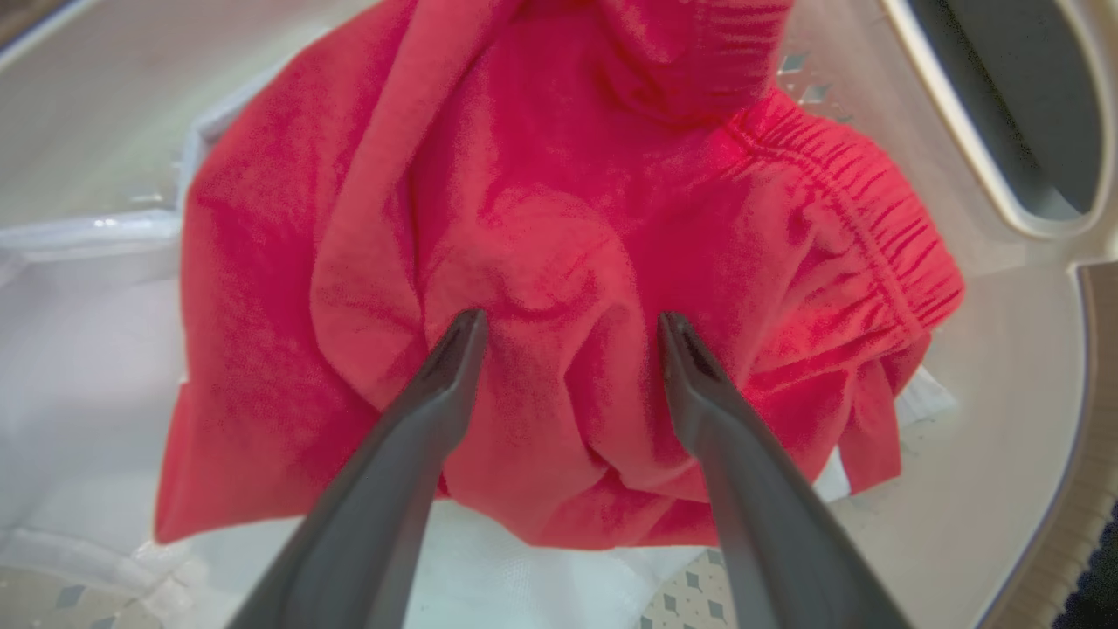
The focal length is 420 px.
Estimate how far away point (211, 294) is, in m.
0.083
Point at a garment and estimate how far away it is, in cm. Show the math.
Location: (541, 160)
Opposite edges: (182, 274), (959, 274)
Apparent size = 959 − 182 = 777 px
Physical size ≈ 17.2 cm
Distance = focal length × physical size / apparent size = 420 × 17.2 / 777 = 9.3 cm
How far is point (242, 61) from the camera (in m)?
0.090
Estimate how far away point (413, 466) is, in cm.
6.9
